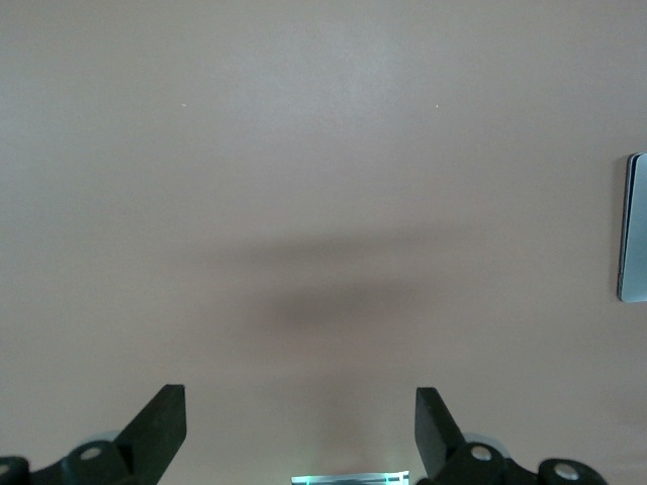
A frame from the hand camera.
If I'm looking through this camera, how far away is the spot at (x=350, y=231)? Answer in cm. Round it. 55
Between the spot at (x=212, y=318) and the spot at (x=404, y=406), what's the distance? Answer in cm. Round it. 33
Report the depth value at the spot at (x=585, y=94). Answer in cm. Round it. 50
